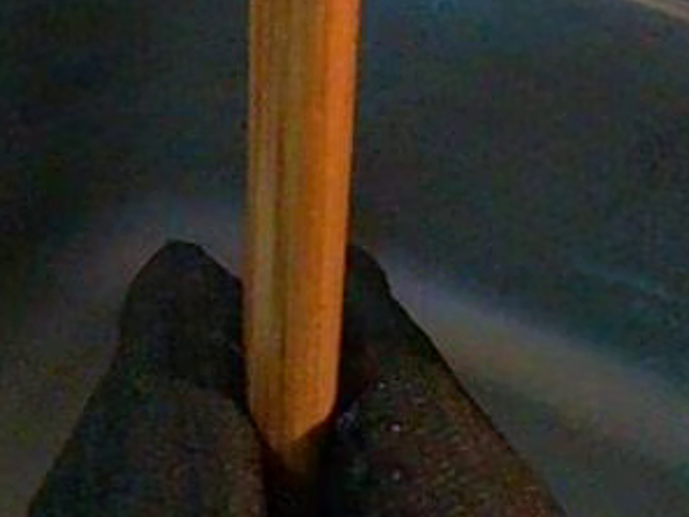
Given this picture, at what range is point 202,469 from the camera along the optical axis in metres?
0.062

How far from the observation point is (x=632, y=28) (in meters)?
0.346

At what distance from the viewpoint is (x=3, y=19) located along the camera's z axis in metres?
0.249

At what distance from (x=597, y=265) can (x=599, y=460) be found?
8.0cm

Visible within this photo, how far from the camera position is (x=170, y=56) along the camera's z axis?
1.080ft

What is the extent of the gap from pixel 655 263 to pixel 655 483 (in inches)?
3.55

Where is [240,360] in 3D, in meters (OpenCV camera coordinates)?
(-0.009, 0.008, 0.074)

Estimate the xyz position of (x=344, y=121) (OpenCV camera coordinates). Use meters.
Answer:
(0.000, -0.010, 0.070)

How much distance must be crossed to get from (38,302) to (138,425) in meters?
0.278

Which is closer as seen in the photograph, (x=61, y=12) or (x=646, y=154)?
(x=61, y=12)

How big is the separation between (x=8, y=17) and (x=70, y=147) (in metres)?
0.065

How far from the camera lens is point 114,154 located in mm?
336

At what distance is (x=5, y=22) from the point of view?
25.0cm

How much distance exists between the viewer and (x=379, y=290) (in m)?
0.082

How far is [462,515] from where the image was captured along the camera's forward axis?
2.48 inches

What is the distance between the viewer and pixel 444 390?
0.073 meters

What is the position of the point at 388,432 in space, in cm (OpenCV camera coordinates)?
(0.3, 1.2, 6.9)
